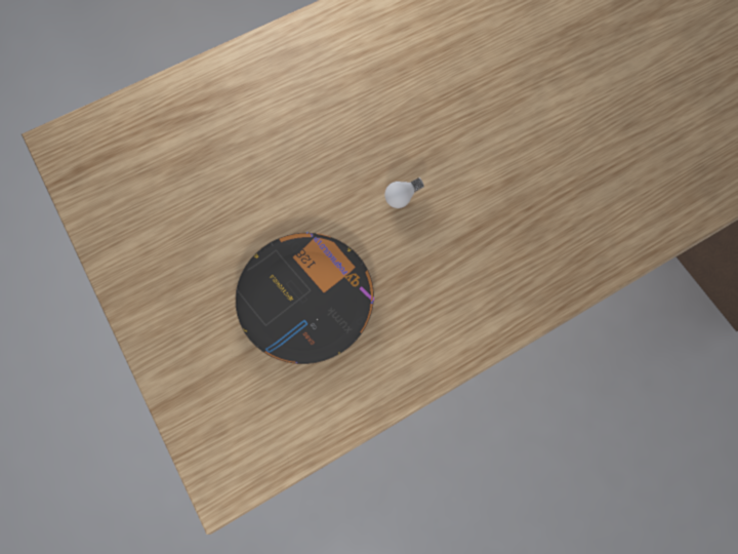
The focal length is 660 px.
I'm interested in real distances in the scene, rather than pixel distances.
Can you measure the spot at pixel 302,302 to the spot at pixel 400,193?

Around 19.9 centimetres

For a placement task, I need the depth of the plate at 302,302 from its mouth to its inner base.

Around 1.6 centimetres

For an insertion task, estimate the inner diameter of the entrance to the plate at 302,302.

Around 18.0 centimetres

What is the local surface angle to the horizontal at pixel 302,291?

Around 0°

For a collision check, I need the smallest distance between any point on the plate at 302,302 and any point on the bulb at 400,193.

Around 8.5 centimetres

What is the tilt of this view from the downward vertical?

Around 21°

